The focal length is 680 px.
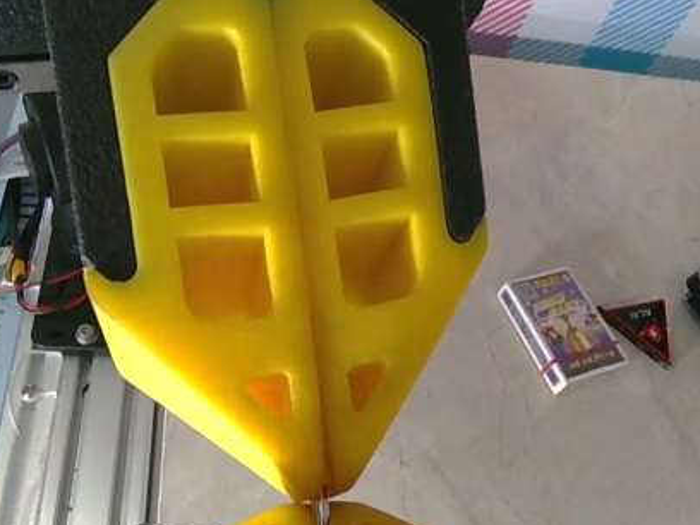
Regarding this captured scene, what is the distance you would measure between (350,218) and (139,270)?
2.5 cm

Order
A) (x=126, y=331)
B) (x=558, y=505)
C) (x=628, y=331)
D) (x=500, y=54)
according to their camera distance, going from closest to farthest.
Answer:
(x=126, y=331)
(x=558, y=505)
(x=628, y=331)
(x=500, y=54)

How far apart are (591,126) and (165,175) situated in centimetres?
65.8

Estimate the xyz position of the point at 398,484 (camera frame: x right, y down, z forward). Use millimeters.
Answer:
(30, 140, 420)

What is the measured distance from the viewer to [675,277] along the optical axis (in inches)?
22.67

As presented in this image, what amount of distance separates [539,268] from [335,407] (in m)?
0.493

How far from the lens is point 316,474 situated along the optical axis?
0.080 m

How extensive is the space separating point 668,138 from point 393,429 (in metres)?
0.443

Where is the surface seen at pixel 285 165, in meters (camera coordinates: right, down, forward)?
(-0.008, -0.011, 0.080)

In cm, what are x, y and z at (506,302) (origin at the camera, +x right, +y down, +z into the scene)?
(11.7, 3.1, 51.2)

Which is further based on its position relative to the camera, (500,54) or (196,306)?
(500,54)

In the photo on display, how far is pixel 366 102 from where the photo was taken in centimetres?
9.0

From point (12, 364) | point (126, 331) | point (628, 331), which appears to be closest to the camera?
point (126, 331)

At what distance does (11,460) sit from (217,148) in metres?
0.370

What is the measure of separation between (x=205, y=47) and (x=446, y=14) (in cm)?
3.1

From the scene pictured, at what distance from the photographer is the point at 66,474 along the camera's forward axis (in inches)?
15.00

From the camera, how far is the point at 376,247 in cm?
8.7

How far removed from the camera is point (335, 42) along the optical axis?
8.5 cm

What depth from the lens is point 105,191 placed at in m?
0.074

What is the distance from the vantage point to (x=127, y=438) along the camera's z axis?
1.309 ft

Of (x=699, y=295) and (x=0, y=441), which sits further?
(x=699, y=295)

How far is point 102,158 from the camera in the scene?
0.074m

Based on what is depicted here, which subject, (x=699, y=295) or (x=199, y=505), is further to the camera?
(x=699, y=295)
